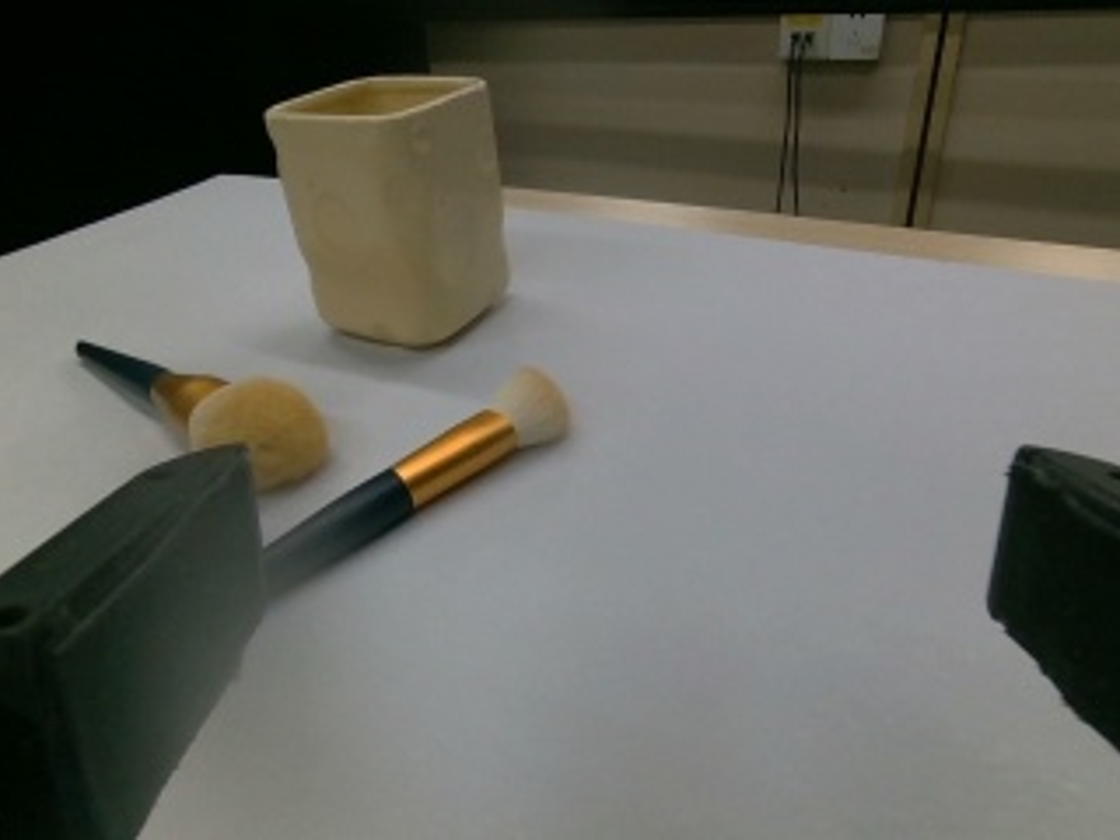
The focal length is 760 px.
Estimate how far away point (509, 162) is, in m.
1.74
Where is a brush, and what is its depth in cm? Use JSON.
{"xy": [523, 421], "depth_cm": 28.0}
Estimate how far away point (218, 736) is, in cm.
19.5
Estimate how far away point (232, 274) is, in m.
0.47
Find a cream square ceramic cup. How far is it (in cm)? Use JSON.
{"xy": [383, 138], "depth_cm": 30.3}
